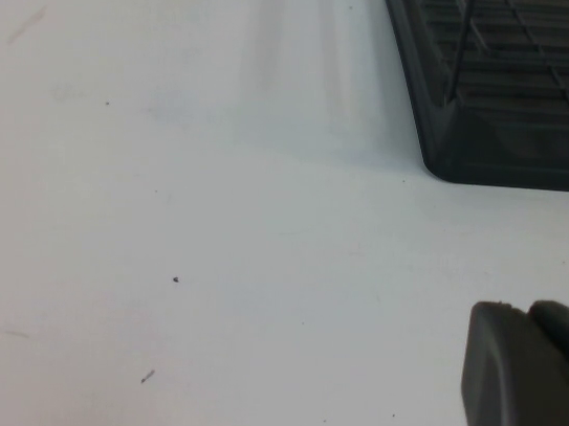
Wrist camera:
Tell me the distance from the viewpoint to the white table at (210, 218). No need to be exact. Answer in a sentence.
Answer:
The depth is 34 centimetres.
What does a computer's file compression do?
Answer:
It encodes data more compactly so that a file takes up less storage space.
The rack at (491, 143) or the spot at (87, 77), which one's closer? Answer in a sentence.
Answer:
It looks like the rack at (491, 143) is nearer.
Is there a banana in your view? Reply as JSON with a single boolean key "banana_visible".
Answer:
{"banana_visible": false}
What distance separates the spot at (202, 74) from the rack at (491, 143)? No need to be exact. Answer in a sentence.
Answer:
It comes to 20 centimetres.
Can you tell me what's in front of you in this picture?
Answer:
I see a pale, scuffed surface with part of a black rack or tray at the top right and dark gripper fingers at the bottom right.
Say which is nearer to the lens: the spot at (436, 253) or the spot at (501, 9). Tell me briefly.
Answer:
The spot at (436, 253).
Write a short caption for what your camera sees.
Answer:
Black rack on a scuffed white surface
